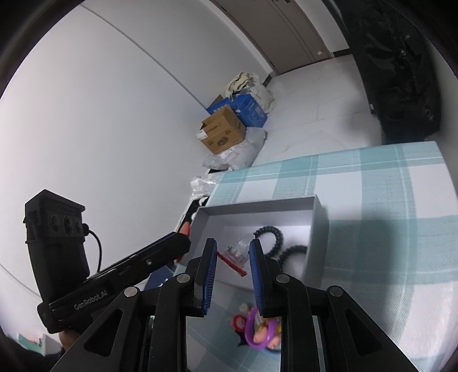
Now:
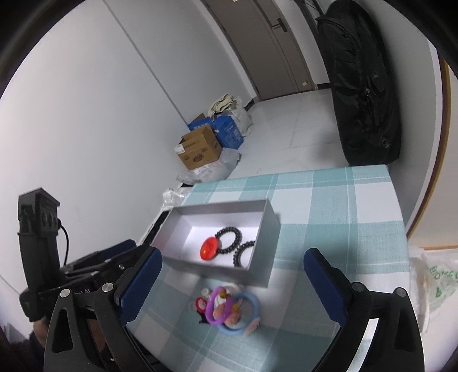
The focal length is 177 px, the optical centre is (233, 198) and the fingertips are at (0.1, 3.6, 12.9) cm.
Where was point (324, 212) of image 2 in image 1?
[377, 203]
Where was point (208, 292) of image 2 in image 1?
[247, 308]
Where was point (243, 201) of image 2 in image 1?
[286, 199]
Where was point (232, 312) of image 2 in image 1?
[276, 335]
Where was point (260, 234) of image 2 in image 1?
[313, 239]
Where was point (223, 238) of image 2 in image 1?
[261, 240]
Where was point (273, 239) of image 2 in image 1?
[323, 242]
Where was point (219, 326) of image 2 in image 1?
[261, 349]
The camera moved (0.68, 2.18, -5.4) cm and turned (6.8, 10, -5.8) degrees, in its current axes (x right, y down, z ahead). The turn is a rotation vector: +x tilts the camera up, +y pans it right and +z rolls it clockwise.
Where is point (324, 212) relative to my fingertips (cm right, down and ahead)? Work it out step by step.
In image 1: (377, 203)
Lens distortion: too large to triangulate
Depth by eye: about 23.5 cm
Right of the camera: about 13.3 cm
Down from the camera: about 2.0 cm
From the fingertips = (right, down, depth) - fingertips = (13.3, 2.0, 23.5) - (0.1, 3.6, 12.9) = (13.2, -1.6, 10.6) cm
If I closed now, would that point be between the fingertips? no
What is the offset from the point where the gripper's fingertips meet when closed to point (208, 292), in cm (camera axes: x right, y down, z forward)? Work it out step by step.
In image 1: (247, 308)
Lens distortion: too large to triangulate
Depth by eye: about 22.0 cm
Right of the camera: about -3.5 cm
Down from the camera: about 13.0 cm
From the fingertips = (right, down, depth) - fingertips = (-3.5, 13.0, 22.0) - (0.1, 3.6, 12.9) = (-3.6, 9.4, 9.1) cm
If I closed now, would that point be between the fingertips? no
